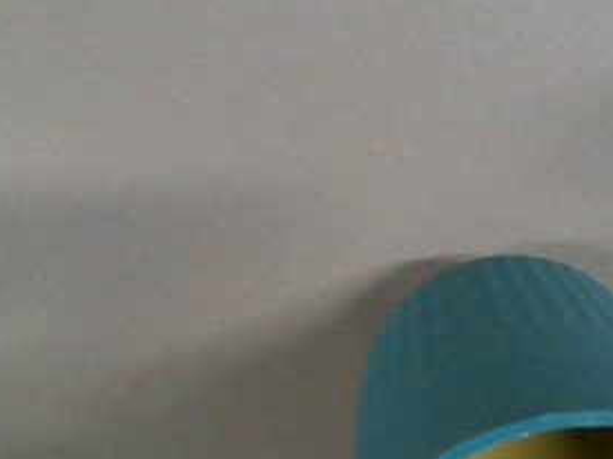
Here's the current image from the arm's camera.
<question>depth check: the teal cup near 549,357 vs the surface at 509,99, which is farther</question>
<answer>The surface at 509,99 sits farther back.</answer>
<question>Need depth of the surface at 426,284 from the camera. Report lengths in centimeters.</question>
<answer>Depth: 22.2 cm.</answer>
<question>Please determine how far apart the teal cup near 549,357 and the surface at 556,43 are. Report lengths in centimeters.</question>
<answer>About 11.4 cm.</answer>
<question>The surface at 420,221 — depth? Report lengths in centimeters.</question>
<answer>The depth is 24.0 cm.</answer>
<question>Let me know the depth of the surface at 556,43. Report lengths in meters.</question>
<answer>The camera is 0.225 m from the surface at 556,43.</answer>
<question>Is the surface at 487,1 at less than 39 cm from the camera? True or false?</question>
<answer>true</answer>
